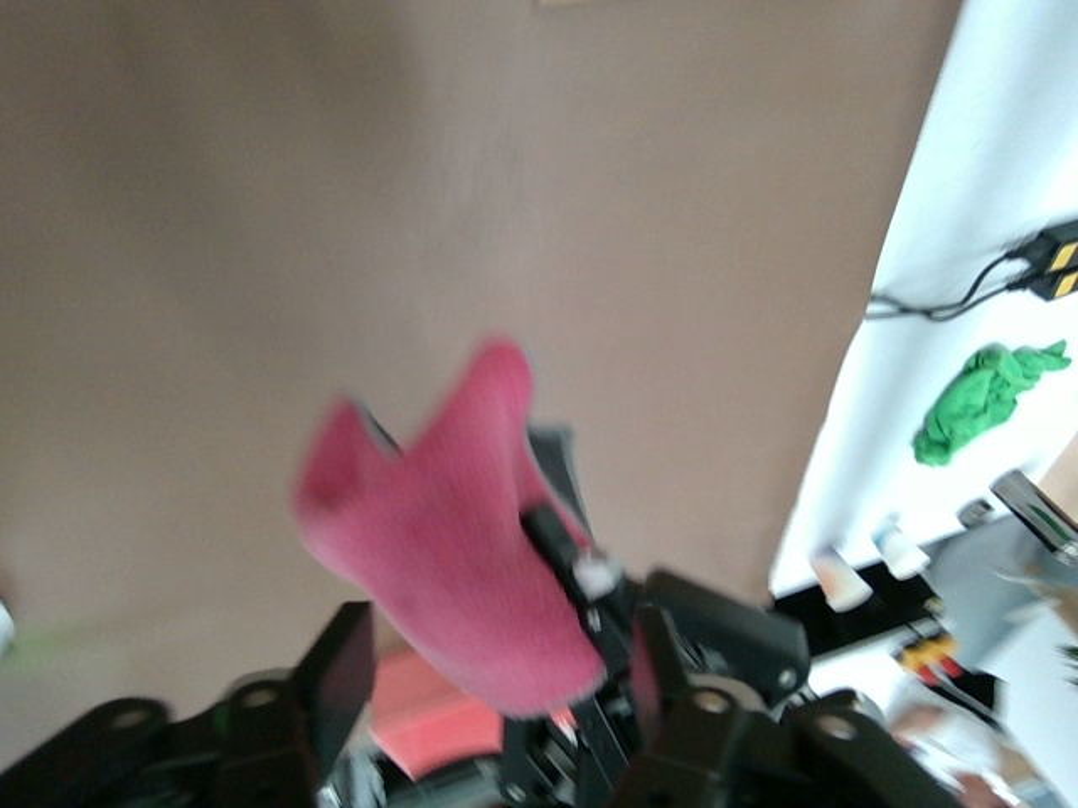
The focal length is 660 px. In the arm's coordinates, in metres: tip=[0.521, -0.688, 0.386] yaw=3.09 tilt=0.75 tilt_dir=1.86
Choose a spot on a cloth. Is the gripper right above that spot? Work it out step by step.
Cloth: pixel (453, 549)
Where the gripper would land: (443, 447)
Offset right in the picture ≈ -0.004 m
Offset up in the picture ≈ -0.022 m
Picture right, in the arm's axes = (cos(yaw), sin(yaw)) = (cos(3.09), sin(3.09)) = (-0.999, 0.052)
Picture up, in the arm's axes = (-sin(yaw), cos(yaw)) = (-0.052, -0.999)
Move = offset right × picture right + offset up × picture up = -0.004 × (-0.999, 0.052) + (-0.022) × (-0.052, -0.999) = (0.005, 0.022) m
New position = tip + move = (0.521, -0.688) + (0.005, 0.022) = (0.526, -0.666) m
Distance to move = √(0.005² + 0.022²) = 0.023 m
Lined up (within 0.02 m)? 0.023 ≥ 0.02, so no
